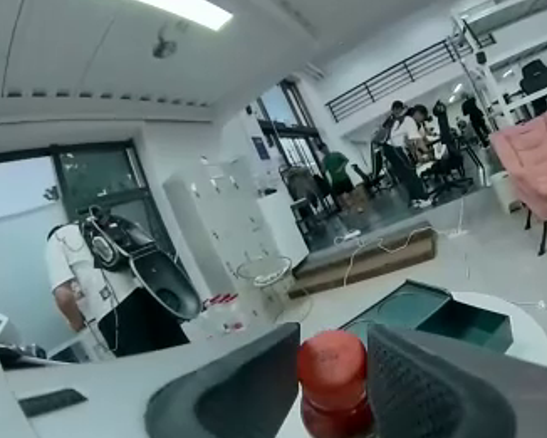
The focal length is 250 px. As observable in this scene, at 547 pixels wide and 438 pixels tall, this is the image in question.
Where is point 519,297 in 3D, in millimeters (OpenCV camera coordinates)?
(1361, 492, 996)

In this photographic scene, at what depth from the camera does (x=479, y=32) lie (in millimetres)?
1596

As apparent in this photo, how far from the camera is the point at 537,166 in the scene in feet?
3.932

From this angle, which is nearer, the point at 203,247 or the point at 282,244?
the point at 203,247

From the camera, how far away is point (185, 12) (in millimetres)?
1491

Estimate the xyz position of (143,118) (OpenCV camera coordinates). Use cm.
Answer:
(-160.8, -117.2, 289.7)

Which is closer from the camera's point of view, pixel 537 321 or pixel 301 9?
pixel 537 321

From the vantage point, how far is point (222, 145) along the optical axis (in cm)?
396.2

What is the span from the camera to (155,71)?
251.6 cm

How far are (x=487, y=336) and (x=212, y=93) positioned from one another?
394.1cm

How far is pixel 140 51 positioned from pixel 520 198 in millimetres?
3586

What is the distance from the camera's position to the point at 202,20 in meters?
1.628

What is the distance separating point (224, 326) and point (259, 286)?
55.8cm

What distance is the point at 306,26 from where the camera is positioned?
2490 mm

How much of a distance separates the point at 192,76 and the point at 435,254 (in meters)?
3.416

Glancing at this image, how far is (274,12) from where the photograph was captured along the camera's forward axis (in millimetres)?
1990

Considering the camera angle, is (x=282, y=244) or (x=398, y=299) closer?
(x=398, y=299)

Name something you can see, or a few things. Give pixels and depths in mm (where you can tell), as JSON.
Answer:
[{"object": "box", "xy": [442, 312], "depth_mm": 380}, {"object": "bottle", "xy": [336, 398]}, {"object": "table", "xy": [515, 323]}]
